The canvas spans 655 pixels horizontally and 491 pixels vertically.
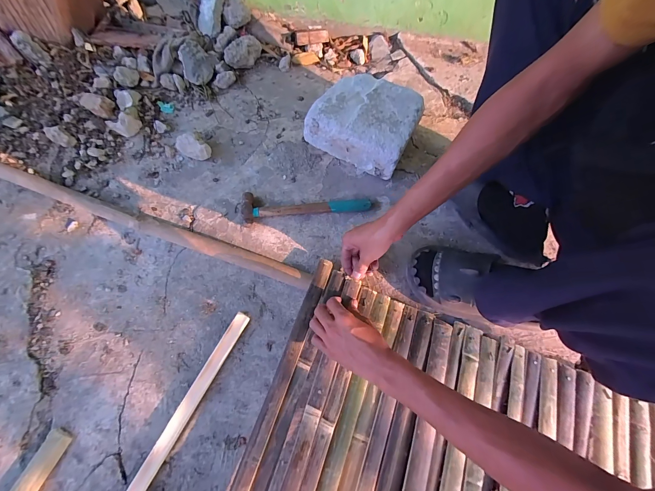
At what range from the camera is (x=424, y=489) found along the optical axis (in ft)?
1.37

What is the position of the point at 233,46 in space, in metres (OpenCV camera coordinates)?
(-0.246, -0.524, 0.737)

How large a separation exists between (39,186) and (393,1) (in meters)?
0.96

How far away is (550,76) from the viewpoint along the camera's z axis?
32.6 cm

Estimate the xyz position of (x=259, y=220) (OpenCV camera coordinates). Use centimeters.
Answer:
(-15.0, -5.5, 61.9)

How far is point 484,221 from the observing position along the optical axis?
59.4cm

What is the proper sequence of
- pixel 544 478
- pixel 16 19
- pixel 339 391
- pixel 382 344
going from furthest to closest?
pixel 16 19 → pixel 339 391 → pixel 382 344 → pixel 544 478

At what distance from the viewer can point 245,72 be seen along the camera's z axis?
76.7 cm

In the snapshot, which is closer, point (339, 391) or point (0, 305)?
point (339, 391)

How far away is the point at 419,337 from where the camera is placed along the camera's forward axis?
0.51m

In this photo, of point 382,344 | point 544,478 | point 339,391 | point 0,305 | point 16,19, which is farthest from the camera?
point 16,19

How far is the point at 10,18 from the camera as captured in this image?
2.265 feet

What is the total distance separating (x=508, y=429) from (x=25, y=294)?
0.84 meters

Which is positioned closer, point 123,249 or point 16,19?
point 123,249

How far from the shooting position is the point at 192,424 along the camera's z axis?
0.48 meters

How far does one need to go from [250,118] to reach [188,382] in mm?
618

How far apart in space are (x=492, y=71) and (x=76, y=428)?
3.058 ft

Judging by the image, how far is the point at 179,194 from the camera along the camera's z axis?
0.65 m

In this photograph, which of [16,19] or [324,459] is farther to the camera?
[16,19]

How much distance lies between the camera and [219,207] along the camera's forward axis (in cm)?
63.6

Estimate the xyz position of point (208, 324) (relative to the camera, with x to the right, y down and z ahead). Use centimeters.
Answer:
(-22.9, 15.2, 53.8)

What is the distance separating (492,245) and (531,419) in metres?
0.32

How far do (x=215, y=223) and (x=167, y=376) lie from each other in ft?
1.02
